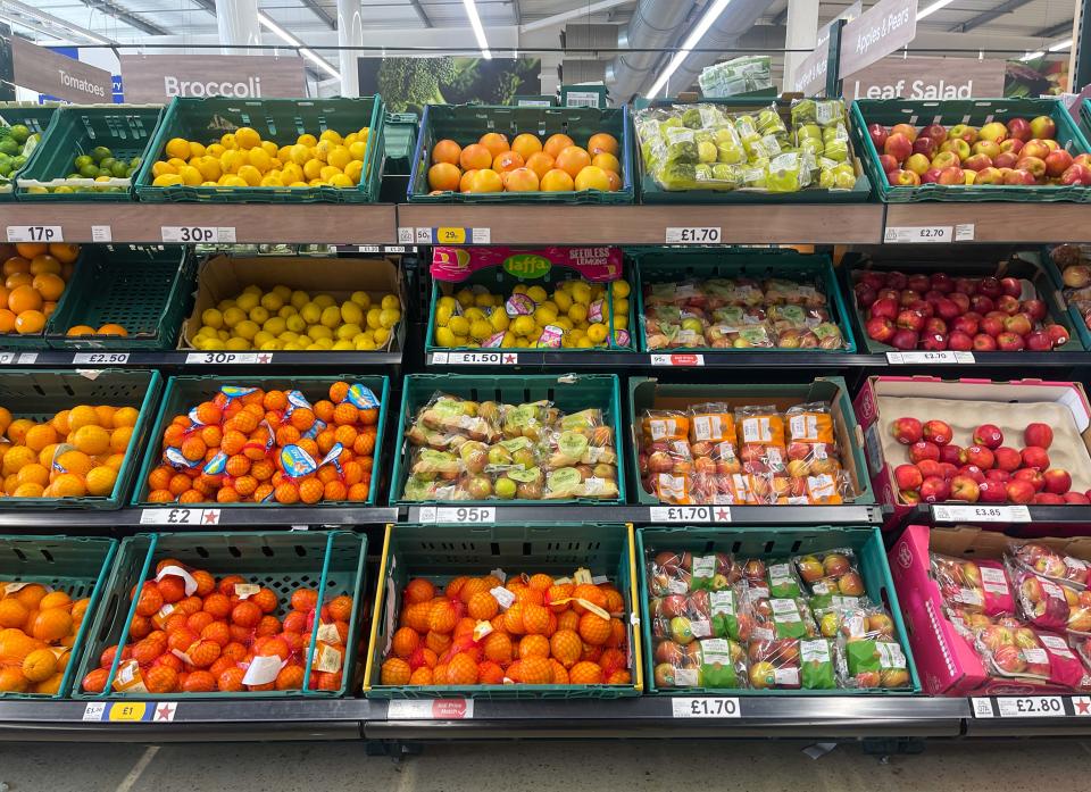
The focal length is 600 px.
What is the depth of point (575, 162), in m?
2.09
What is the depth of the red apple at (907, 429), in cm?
210.4
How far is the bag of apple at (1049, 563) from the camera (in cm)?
191.7
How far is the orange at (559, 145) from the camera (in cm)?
219.7
